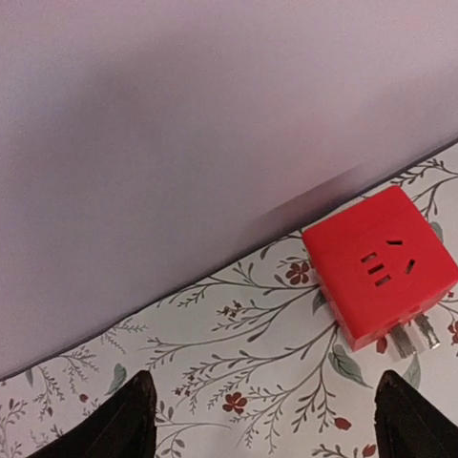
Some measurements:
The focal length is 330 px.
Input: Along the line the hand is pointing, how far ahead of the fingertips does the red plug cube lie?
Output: 5.6 cm from the fingertips.
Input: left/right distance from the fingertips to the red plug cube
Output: That's 5.3 cm right.
